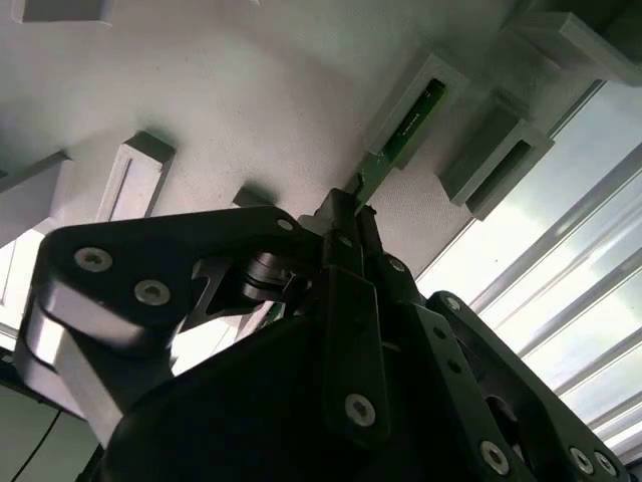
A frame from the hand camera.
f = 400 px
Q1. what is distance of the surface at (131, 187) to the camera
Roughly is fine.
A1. The range from the camera to the surface at (131, 187) is 161 mm.

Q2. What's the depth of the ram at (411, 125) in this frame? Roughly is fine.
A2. Measured from the camera, the ram at (411, 125) is 129 mm away.

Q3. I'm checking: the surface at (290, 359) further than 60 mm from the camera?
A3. yes

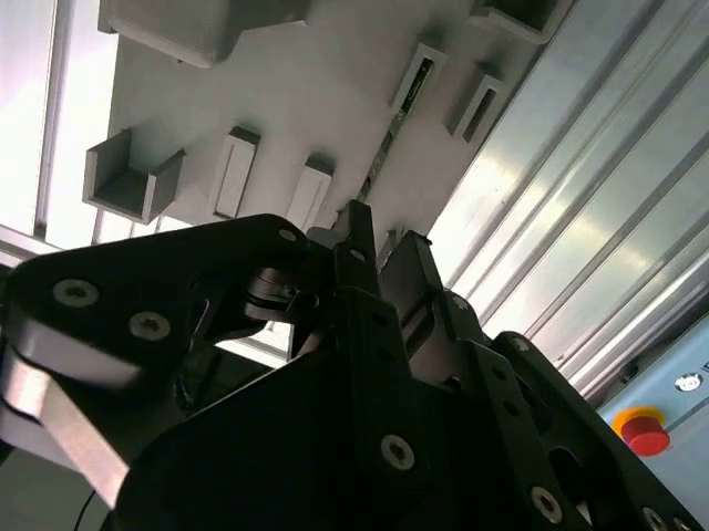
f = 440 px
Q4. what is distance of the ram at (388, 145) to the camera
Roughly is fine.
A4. The range from the camera to the ram at (388, 145) is 257 mm.

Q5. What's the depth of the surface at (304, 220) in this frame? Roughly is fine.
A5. Measured from the camera, the surface at (304, 220) is 277 mm away.

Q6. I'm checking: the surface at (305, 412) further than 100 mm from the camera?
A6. no

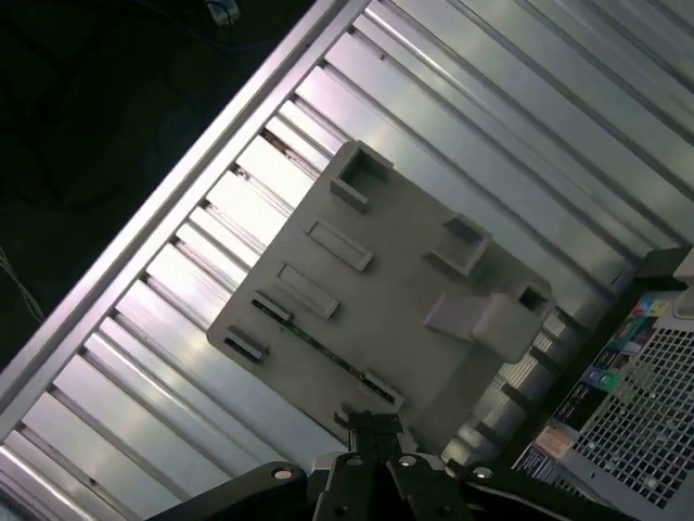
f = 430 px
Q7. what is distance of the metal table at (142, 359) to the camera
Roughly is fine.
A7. The range from the camera to the metal table at (142, 359) is 358 mm.

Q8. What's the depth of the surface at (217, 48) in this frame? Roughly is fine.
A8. Measured from the camera, the surface at (217, 48) is 1182 mm away.

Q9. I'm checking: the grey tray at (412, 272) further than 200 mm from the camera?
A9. yes

